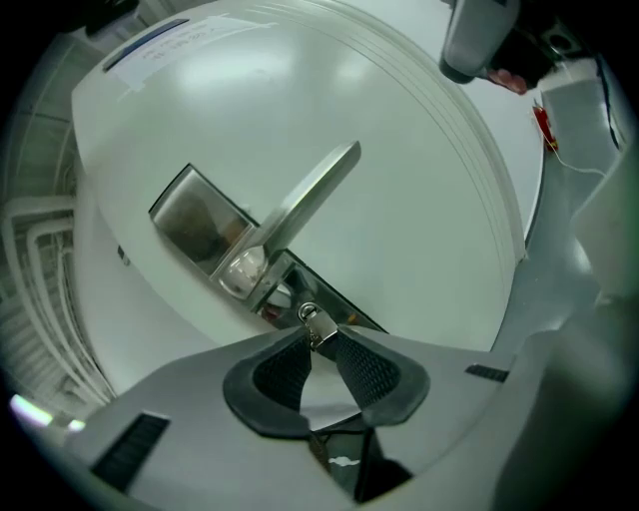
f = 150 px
What's the camera depth reading for the silver lever handle near [310, 200]?
[a] 0.428 m [b] 0.041 m [c] 0.090 m [d] 0.196 m
[c] 0.090 m
What's the camera depth reading for the metal lock plate near [200, 220]?
[a] 0.058 m [b] 0.111 m
[b] 0.111 m
What's the camera depth reading for point [455, 220]?
[a] 0.108 m [b] 0.052 m [c] 0.222 m
[c] 0.222 m
What's the camera depth reading for point [321, 289]?
[a] 0.030 m [b] 0.085 m [c] 0.051 m [d] 0.144 m
[d] 0.144 m
What's the camera depth reading for point [331, 374]?
[a] 0.338 m [b] 0.106 m [c] 0.156 m [d] 0.229 m
[c] 0.156 m
What's the camera depth reading for point [409, 249]?
[a] 0.095 m [b] 0.068 m [c] 0.134 m [d] 0.188 m
[d] 0.188 m
Point [386, 138] — depth?
[a] 0.440 m [b] 0.279 m [c] 0.177 m [d] 0.693 m
[c] 0.177 m
